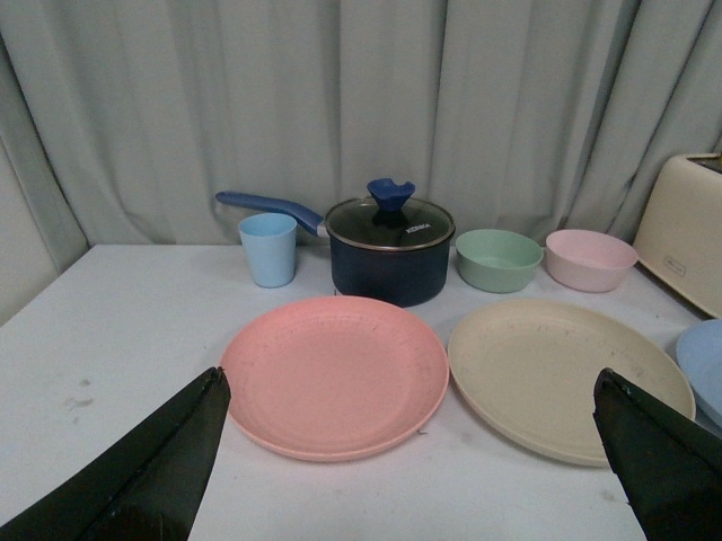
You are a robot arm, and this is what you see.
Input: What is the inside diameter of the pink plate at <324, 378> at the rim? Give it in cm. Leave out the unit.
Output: 21
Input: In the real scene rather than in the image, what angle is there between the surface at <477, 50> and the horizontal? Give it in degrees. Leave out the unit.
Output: 86
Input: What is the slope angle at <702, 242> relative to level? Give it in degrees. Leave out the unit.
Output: 88
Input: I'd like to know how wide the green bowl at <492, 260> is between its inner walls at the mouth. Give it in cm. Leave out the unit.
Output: 11
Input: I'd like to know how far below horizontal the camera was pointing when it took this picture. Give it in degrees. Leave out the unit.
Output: 31
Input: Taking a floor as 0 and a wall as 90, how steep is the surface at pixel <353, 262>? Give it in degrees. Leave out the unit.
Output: 82
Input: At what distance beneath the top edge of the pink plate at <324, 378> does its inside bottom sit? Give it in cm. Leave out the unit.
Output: 3
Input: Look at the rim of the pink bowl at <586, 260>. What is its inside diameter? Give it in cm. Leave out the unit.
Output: 11
